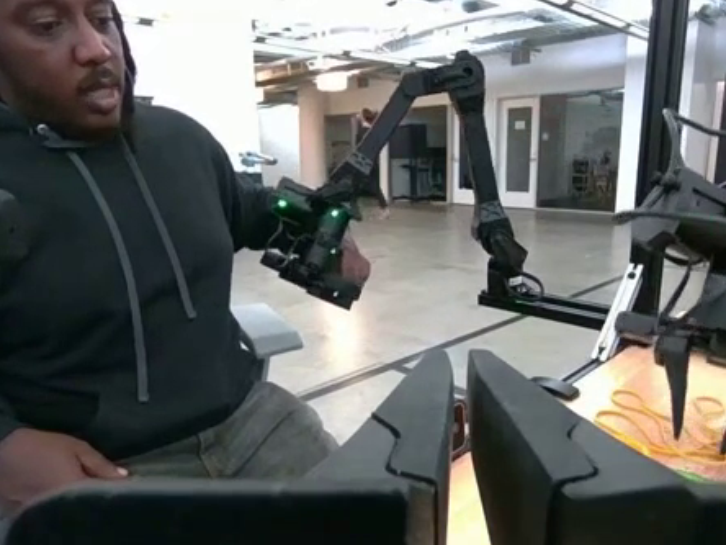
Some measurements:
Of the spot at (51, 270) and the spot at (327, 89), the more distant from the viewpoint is the spot at (327, 89).
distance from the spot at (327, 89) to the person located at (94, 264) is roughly 4.63 meters
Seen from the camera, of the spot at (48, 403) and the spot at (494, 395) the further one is the spot at (48, 403).
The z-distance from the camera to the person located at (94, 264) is 0.54 meters.
